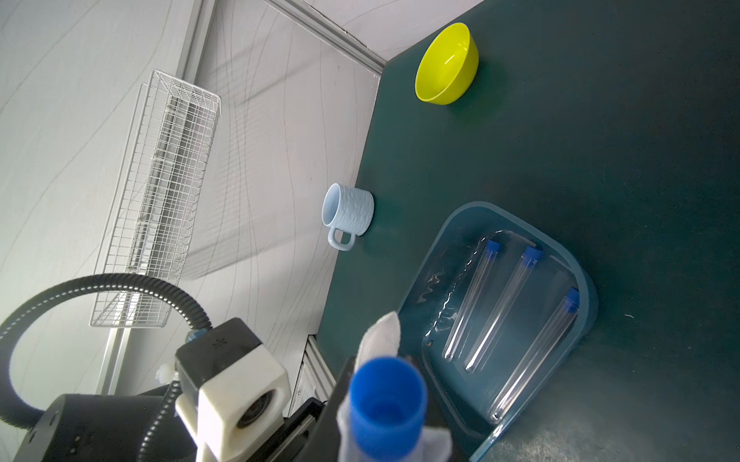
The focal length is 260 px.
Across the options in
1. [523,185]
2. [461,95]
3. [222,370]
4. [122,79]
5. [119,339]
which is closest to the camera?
[222,370]

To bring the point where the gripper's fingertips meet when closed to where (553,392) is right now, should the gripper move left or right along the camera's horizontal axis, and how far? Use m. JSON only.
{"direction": "right", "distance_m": 0.163}

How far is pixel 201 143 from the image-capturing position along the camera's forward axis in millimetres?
516

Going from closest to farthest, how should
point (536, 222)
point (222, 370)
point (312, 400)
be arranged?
1. point (222, 370)
2. point (312, 400)
3. point (536, 222)

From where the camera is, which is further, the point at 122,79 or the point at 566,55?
the point at 122,79

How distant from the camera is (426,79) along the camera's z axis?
1.529ft

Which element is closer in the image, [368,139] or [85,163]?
[85,163]

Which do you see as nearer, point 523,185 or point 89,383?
point 523,185

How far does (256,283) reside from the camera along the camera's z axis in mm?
622

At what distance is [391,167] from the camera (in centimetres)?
56.1

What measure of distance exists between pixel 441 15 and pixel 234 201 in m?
0.56

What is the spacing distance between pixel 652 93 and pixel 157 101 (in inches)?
28.19

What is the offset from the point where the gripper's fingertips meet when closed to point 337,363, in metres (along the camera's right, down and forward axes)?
(-0.091, 0.228, 0.469)

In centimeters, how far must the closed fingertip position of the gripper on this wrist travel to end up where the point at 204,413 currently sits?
8.6

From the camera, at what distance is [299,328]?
68.7 cm

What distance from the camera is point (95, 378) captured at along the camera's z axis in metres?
0.50

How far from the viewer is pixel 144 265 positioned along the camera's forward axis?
0.50 metres

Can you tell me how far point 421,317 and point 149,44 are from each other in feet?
2.17

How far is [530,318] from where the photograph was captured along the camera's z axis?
0.28 meters

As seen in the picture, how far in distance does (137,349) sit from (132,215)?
0.26 metres

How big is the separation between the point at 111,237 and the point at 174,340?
231 millimetres

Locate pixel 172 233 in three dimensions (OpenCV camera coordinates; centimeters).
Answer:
(-40.6, 1.3, 51.3)

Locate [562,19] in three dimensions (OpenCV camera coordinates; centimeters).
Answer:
(23.0, -24.1, 32.2)

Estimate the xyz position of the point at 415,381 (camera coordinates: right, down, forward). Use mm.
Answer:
(11, 40, 71)

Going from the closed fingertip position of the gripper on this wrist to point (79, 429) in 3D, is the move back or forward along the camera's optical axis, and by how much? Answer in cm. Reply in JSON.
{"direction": "forward", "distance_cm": 4.5}

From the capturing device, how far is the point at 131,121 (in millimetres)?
475

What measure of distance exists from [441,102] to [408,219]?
19.1 centimetres
